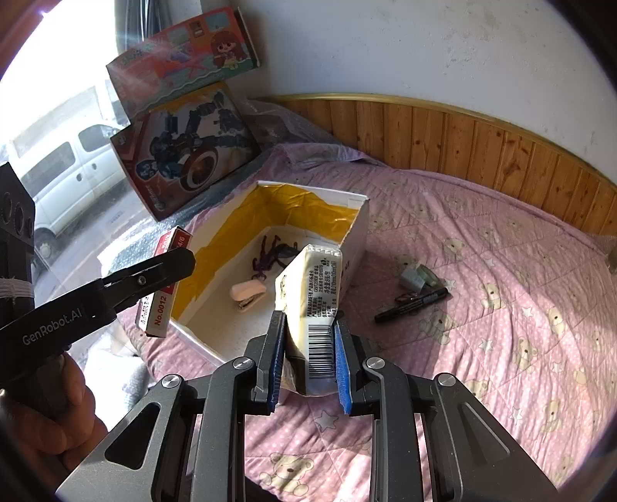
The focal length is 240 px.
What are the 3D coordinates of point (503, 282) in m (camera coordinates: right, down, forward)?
(0.374, 0.051, 0.332)

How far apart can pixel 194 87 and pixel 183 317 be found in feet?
2.401

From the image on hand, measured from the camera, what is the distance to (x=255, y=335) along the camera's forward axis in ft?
1.125

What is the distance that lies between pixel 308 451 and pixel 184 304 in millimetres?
296

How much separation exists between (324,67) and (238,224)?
591 mm

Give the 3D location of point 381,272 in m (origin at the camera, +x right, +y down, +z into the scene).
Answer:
(0.133, 0.030, 0.399)

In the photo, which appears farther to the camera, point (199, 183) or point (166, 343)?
point (199, 183)

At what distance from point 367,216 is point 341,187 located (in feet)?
0.905

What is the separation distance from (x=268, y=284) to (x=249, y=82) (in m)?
0.845

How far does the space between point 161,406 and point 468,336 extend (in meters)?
0.379

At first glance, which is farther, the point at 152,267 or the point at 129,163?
the point at 129,163

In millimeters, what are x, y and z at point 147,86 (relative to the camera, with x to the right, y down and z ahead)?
(-522, -557, 498)

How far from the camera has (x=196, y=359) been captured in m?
0.318

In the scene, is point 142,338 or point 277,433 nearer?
point 277,433

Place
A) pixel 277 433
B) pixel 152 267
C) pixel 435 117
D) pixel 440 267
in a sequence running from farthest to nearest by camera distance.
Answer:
pixel 435 117 > pixel 440 267 > pixel 277 433 > pixel 152 267

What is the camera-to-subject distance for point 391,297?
361 mm

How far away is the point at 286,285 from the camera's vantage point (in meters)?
0.126

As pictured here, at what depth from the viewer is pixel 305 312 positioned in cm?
10.8

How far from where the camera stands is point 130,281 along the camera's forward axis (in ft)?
0.311

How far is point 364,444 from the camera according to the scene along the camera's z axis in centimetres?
20.9

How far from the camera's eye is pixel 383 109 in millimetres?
583

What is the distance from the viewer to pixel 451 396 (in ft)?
0.183

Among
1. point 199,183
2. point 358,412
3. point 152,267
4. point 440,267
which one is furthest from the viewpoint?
point 199,183
